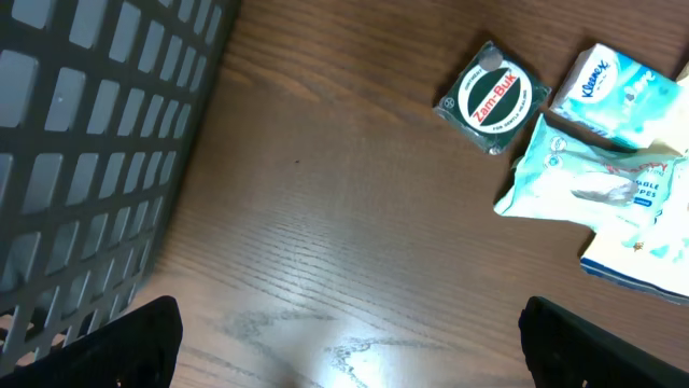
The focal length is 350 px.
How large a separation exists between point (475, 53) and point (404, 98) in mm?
68

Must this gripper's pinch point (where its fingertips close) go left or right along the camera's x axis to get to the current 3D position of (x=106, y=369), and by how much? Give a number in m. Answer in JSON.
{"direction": "left", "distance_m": 0.048}

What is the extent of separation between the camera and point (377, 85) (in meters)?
0.29

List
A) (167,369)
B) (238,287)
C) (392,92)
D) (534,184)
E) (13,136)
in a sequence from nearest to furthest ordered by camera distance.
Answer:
(167,369) < (13,136) < (534,184) < (392,92) < (238,287)

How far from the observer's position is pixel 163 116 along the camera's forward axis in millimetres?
221

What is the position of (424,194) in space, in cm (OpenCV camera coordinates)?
(6.6, 0.0, 30.0)

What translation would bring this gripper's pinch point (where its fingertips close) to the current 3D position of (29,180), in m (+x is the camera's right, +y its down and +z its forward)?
(-0.124, -0.039, 0.041)

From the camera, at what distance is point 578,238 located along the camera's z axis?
0.971 ft

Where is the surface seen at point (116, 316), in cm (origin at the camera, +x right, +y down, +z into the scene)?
(-17.3, 9.1, 25.9)

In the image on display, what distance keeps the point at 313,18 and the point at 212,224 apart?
0.651ft

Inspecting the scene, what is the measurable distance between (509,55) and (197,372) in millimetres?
396

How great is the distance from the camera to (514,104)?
266 millimetres

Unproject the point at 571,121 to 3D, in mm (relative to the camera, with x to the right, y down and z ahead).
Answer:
(180, -59, 279)

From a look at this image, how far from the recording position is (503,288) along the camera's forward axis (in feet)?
1.00

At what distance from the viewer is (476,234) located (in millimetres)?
301

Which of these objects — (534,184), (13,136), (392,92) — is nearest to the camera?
(13,136)

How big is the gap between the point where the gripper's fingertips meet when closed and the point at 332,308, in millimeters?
230

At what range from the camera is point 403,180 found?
300 mm

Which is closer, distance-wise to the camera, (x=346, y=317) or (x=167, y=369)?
(x=167, y=369)

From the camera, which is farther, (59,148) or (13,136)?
(59,148)

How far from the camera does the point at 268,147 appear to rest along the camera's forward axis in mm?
304

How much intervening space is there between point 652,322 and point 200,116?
43.1cm

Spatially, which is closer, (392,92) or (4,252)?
(4,252)

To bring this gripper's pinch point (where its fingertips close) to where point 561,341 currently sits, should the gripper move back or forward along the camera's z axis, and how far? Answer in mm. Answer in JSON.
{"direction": "back", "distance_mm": 19}

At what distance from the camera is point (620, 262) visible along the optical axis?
0.28 metres

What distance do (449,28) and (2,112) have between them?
284mm

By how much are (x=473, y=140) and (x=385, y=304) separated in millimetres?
159
